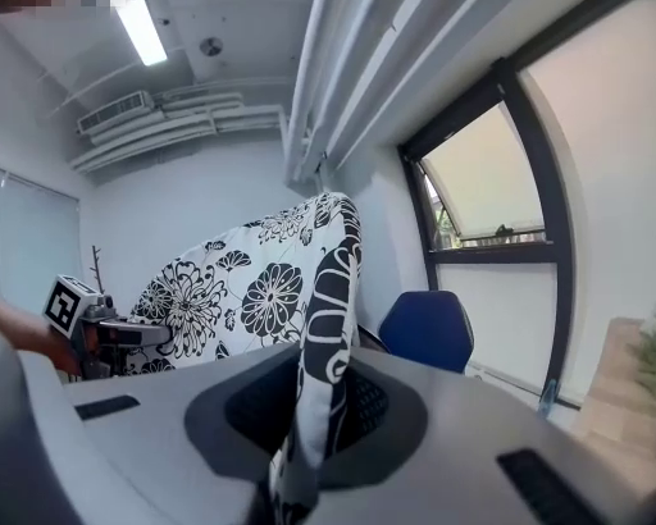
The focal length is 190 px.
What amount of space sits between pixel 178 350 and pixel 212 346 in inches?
2.78

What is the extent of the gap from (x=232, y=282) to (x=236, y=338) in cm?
7.8

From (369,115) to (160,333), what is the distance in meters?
1.000

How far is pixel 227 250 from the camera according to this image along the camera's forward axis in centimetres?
27.6

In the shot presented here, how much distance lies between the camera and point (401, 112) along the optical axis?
1.988 ft

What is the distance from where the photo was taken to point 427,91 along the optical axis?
1.555ft

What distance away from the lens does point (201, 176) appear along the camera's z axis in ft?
4.673

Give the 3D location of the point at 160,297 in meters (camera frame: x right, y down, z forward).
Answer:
(-0.263, 0.062, 0.246)

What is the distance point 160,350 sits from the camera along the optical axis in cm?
23.2

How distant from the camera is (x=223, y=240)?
0.287 metres

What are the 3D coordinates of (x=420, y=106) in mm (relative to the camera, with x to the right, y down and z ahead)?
(361, -574, 560)

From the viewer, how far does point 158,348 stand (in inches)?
9.04

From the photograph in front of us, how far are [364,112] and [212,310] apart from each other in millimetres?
896

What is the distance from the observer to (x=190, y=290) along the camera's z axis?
10.21 inches

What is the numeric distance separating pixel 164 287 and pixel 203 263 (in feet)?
0.251

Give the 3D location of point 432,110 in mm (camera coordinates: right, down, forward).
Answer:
(421, -580, 577)

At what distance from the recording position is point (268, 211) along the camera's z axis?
1.625 m
